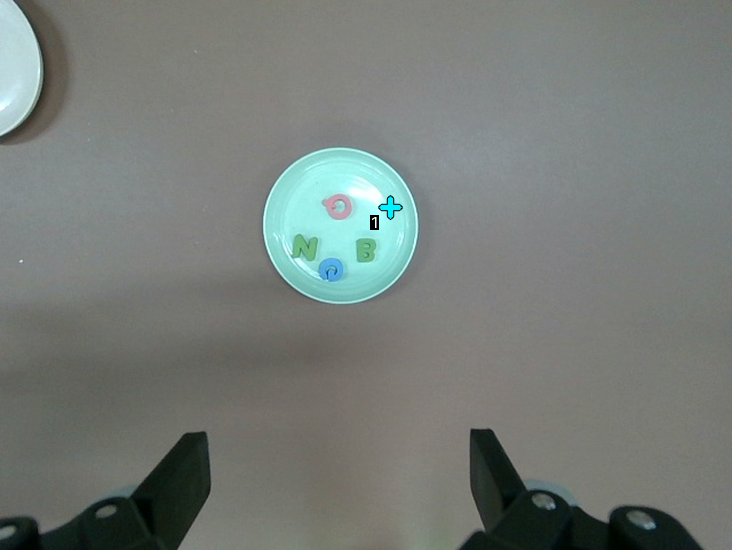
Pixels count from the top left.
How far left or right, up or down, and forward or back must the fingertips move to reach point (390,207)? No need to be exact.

Right 4 cm, up 10 cm, forward 43 cm.

